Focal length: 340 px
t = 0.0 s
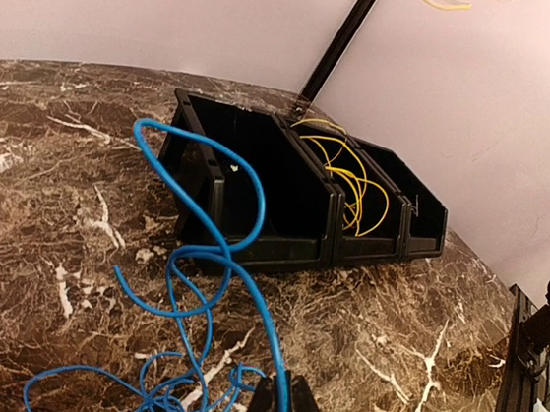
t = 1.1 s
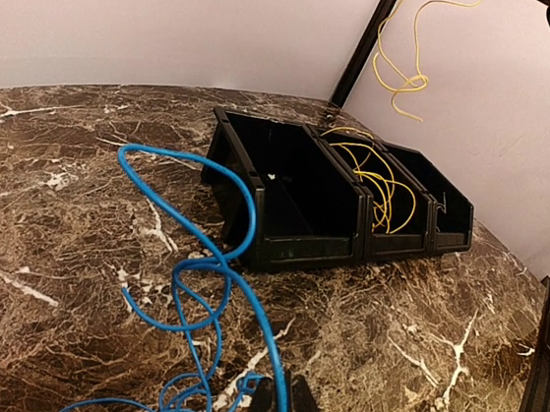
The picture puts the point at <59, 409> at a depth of 144 mm.
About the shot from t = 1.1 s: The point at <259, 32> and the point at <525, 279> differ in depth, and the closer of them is the point at <525, 279>.
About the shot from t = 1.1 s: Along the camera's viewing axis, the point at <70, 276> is 216 mm out.
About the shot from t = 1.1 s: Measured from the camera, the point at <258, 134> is 381 mm away.
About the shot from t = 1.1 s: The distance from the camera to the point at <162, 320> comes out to 223 mm.
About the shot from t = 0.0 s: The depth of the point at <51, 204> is 226 mm.
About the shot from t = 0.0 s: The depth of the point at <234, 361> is 210 mm.
